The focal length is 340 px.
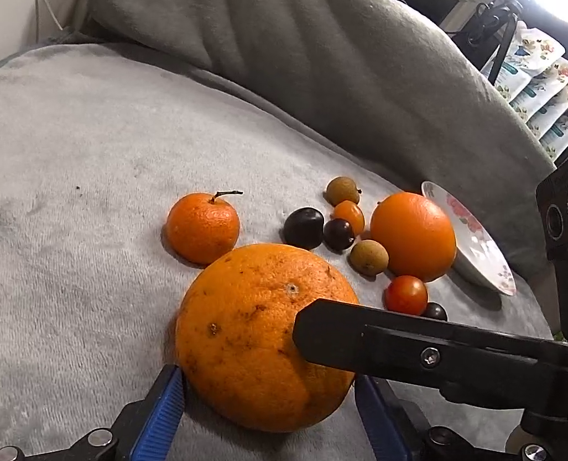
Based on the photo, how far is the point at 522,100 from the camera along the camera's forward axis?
513 millimetres

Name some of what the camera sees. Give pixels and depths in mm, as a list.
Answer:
- mandarin [202,227]: 154 mm
- grey blanket [0,246]: 108 mm
- big spotted orange [261,334]: 97 mm
- red tomato [406,294]: 215 mm
- grey pillow [306,26]: 301 mm
- kumquat [349,216]: 258 mm

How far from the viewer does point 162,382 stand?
9.6cm

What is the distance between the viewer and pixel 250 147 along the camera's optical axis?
280 millimetres

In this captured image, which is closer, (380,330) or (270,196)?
(380,330)

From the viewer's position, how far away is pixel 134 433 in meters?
0.069

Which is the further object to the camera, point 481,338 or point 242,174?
point 242,174

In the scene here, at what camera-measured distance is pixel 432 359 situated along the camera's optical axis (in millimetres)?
74

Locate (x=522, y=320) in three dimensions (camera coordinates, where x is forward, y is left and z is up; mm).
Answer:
(388, -345, -114)

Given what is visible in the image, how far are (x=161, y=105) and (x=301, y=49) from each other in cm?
15.7

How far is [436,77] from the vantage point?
32.3 centimetres

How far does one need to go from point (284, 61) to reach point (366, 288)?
0.248 meters

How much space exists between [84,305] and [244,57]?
0.307 metres

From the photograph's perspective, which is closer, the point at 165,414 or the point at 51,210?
the point at 165,414

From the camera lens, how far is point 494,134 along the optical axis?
36.7 centimetres

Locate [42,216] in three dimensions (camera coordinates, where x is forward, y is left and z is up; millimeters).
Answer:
(130, 111, 11)

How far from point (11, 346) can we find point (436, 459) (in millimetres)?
136

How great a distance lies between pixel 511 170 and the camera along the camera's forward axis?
40.2 cm
